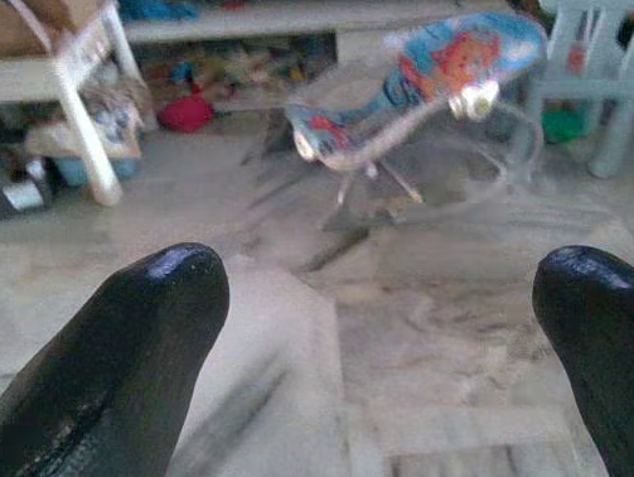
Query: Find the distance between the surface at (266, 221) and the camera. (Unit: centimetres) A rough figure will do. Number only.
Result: 128
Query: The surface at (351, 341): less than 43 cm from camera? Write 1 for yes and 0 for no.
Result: 0
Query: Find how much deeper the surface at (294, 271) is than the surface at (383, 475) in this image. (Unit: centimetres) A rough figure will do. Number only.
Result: 33
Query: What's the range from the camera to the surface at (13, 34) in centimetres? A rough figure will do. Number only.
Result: 111
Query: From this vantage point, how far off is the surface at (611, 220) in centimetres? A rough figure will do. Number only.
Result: 118
